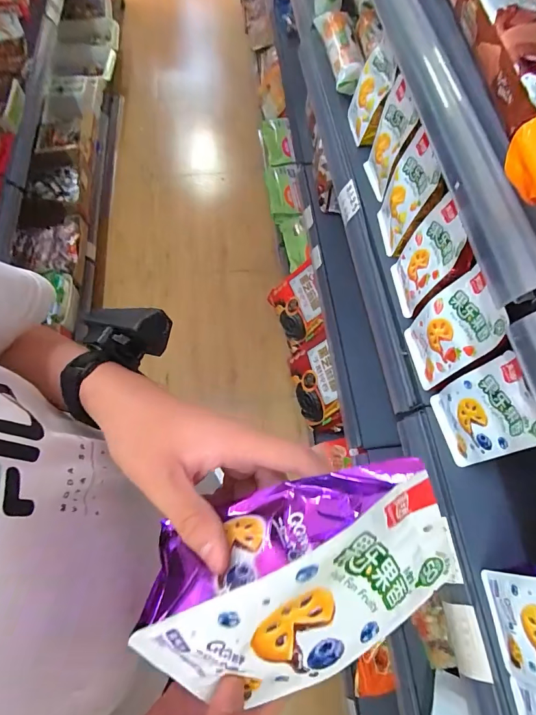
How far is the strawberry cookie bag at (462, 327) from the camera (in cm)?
47.7
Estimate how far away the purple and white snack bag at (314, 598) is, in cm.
21.0
